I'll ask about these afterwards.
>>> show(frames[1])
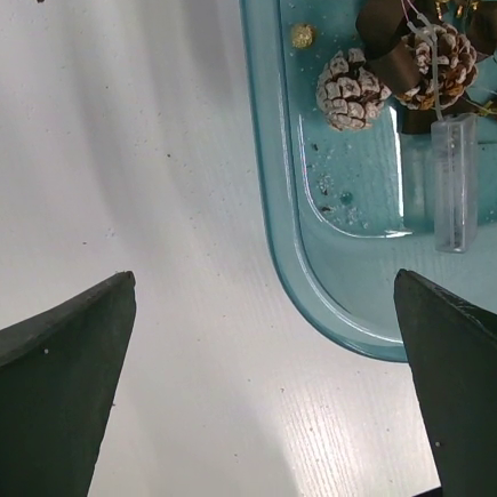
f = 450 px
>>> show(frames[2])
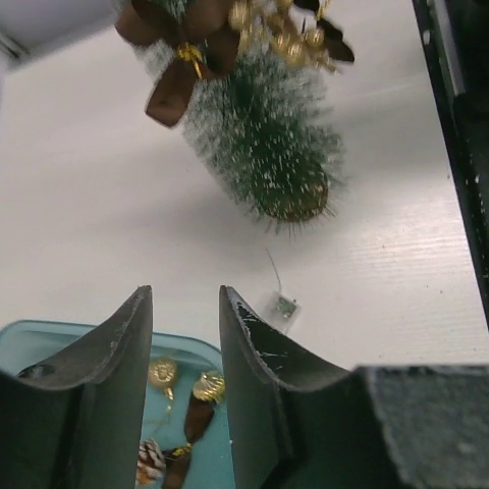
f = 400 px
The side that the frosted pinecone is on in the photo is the left.
